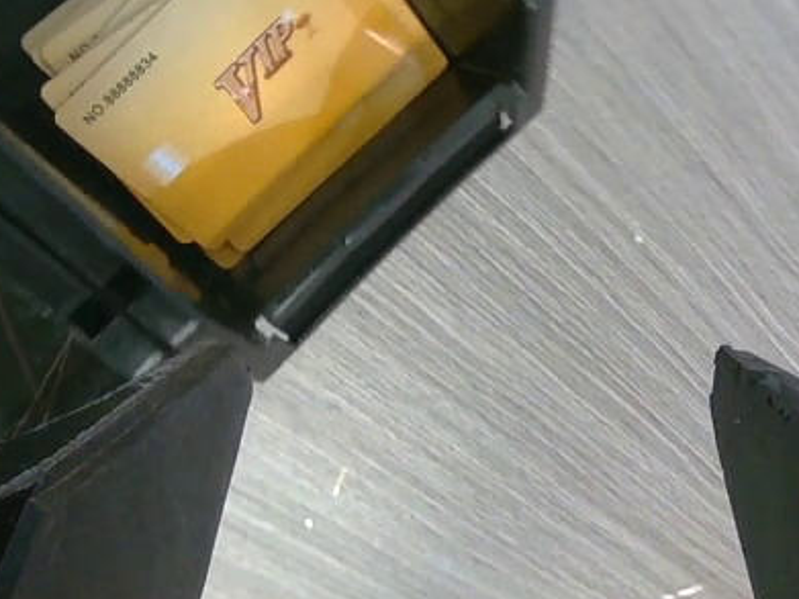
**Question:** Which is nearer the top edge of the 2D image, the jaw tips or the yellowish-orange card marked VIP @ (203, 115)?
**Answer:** The yellowish-orange card marked VIP @ (203, 115) is closer to the top edge than the jaw tips.

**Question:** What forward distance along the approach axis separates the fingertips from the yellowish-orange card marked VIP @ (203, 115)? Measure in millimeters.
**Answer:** Something like 89 mm.

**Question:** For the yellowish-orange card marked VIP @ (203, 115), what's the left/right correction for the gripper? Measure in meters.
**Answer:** Best guess: 0.075 m left.

